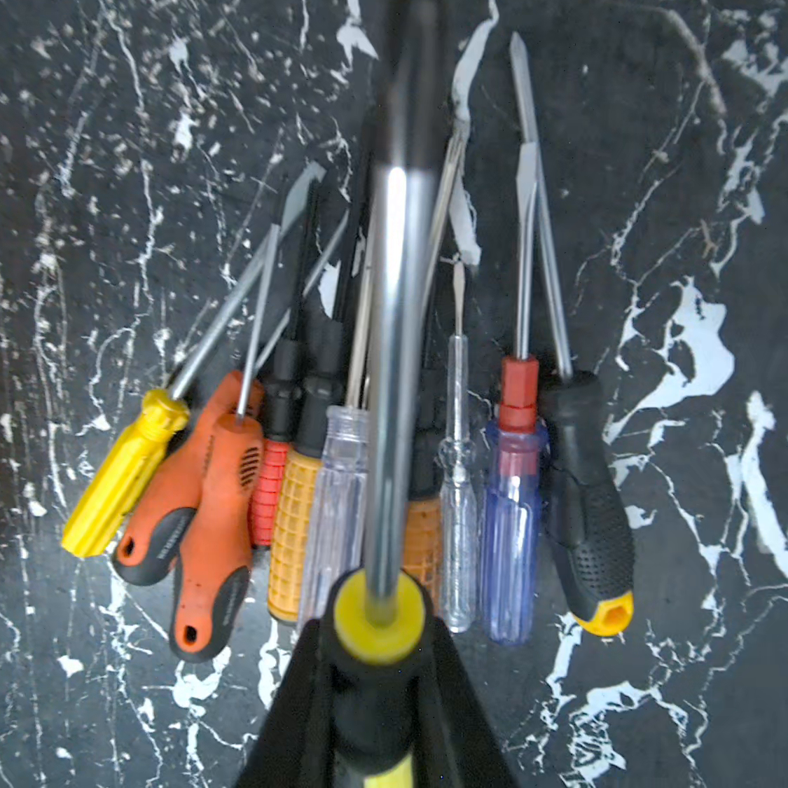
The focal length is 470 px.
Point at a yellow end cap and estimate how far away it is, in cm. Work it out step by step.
Pixel: (611, 620)
Endpoints: (583, 628), (634, 609)
Apparent size = sqrt((634 - 583)^2 + (628 - 609)^2) = 54 px
True size: about 1.8 cm
Distance from the camera = focal length * true size / apparent size = 470 * 1.8 / 54 = 15.7 cm
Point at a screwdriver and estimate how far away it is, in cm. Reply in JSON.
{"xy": [592, 547], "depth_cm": 15.5}
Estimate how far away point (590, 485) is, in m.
0.155
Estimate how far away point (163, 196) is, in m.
0.164
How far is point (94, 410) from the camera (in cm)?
18.5
